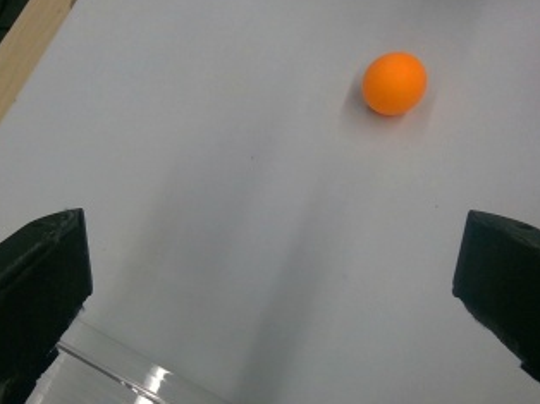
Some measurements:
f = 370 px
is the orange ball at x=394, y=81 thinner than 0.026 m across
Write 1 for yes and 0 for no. 0
